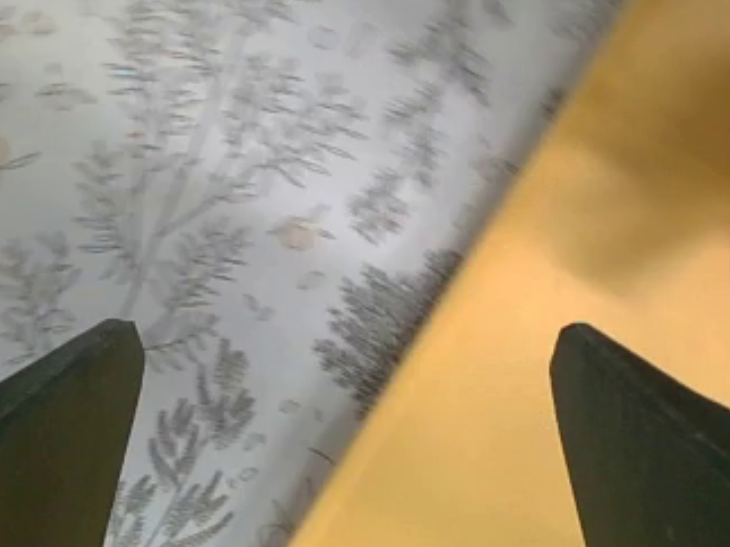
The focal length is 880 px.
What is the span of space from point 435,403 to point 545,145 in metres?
0.088

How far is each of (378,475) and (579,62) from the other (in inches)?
5.71

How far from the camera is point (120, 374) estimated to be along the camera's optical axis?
141 millimetres

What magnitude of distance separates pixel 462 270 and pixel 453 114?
0.161 ft

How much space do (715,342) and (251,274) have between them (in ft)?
0.492

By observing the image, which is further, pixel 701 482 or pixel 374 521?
pixel 374 521

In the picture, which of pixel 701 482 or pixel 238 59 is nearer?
pixel 701 482

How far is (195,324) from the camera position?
0.898 ft

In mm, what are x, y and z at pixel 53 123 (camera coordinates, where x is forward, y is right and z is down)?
(265, -95, -46)

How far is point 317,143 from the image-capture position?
272 mm

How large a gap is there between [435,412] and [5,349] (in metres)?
0.134

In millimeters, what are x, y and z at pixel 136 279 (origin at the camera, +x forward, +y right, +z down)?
(271, -70, 1)

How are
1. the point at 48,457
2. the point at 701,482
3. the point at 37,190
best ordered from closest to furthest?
the point at 701,482 → the point at 48,457 → the point at 37,190

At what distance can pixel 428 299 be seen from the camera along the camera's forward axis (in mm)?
279

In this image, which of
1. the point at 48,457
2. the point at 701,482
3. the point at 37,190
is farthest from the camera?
the point at 37,190

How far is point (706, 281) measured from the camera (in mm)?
283

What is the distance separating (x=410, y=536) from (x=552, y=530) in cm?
4.6

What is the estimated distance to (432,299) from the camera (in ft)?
0.916

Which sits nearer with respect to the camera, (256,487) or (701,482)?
(701,482)

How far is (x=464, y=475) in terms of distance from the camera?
0.281 metres

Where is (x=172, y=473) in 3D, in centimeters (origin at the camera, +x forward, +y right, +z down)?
(27.7, -6.0, 6.2)

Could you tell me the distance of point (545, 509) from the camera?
11.20 inches

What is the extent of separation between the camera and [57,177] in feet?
0.873
